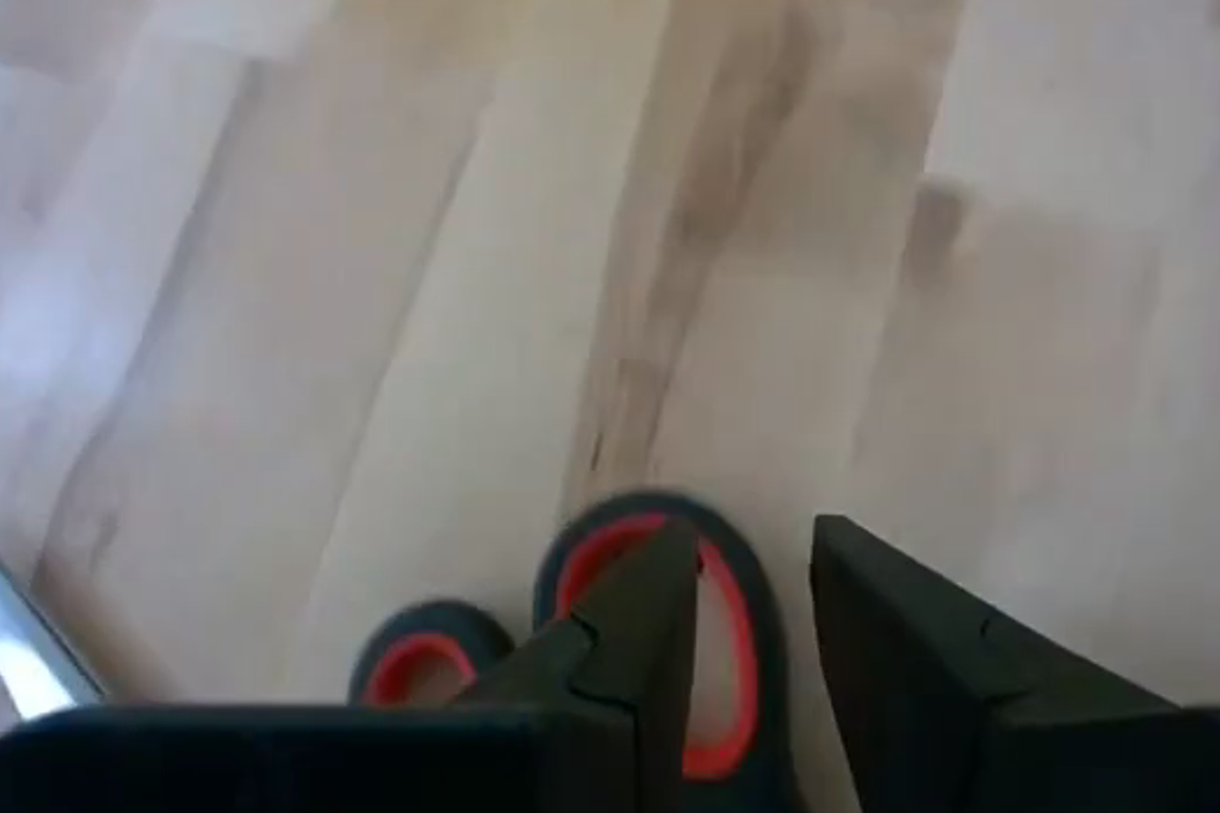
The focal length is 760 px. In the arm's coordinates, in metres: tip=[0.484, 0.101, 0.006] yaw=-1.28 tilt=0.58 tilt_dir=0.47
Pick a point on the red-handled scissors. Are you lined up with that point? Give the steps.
Red-handled scissors: pixel (746, 620)
Where the gripper would land: (762, 549)
Offset right in the image ≈ -0.002 m
Offset up in the image ≈ -0.012 m
Image right, in the arm's axes = (cos(yaw), sin(yaw)) = (cos(-1.28), sin(-1.28)) = (0.287, -0.958)
Image up, in the arm's axes = (-sin(yaw), cos(yaw)) = (0.958, 0.287)
Move = offset right × image right + offset up × image up = -0.002 × (0.287, -0.958) + (-0.012) × (0.958, 0.287) = (-0.012, -0.002) m
Target = tip + move = (0.484, 0.101) + (-0.012, -0.002) = (0.472, 0.099) m
Length of the move = √((-0.012)² + (-0.002)²) = 0.012 m
Lined up (within 0.02 m)? 0.012 < 0.02, so yes
